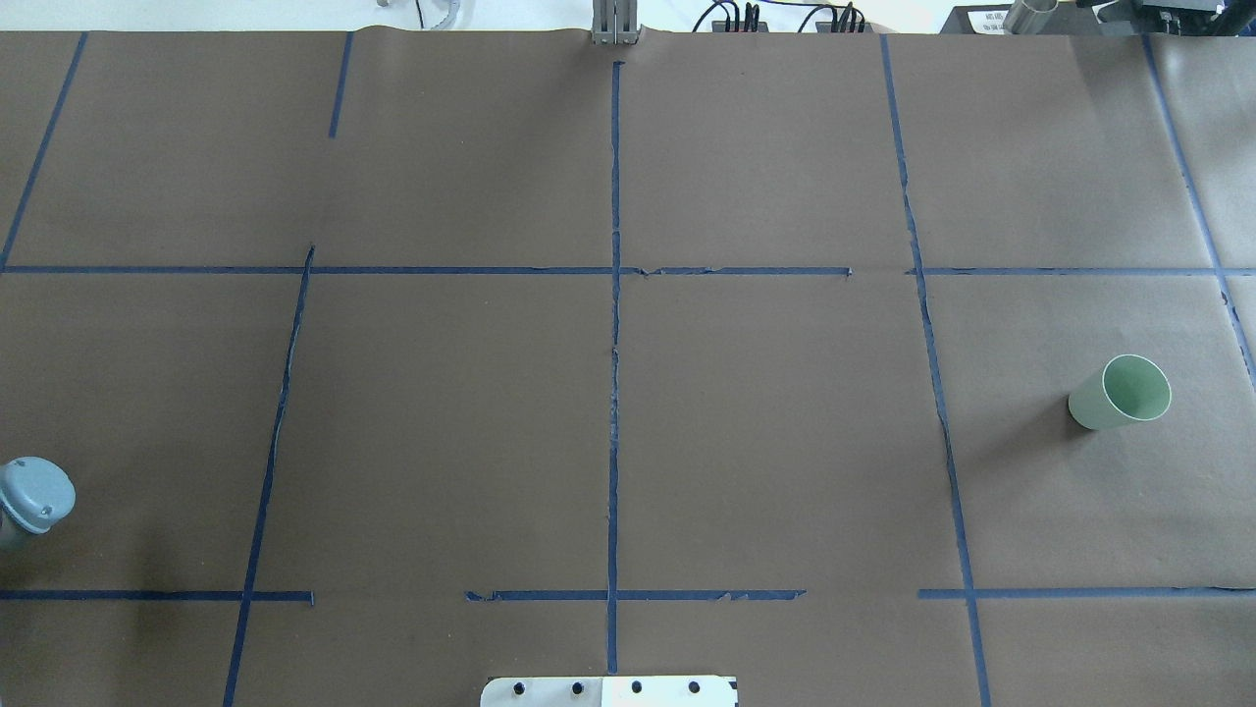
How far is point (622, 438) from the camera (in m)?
0.818
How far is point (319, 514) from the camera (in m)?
0.786
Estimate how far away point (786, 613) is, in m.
0.752
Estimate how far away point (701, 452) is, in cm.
81.4
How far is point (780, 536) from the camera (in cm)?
78.4
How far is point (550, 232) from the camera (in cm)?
91.8
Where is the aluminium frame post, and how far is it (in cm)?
(613, 22), 99.2 cm
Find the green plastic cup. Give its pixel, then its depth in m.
(1128, 389), 0.806 m
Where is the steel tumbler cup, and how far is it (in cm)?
(1021, 19), 107.9 cm
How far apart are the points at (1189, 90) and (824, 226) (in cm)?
61.7
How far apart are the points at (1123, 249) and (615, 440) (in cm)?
71.8
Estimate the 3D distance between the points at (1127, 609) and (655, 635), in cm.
52.2
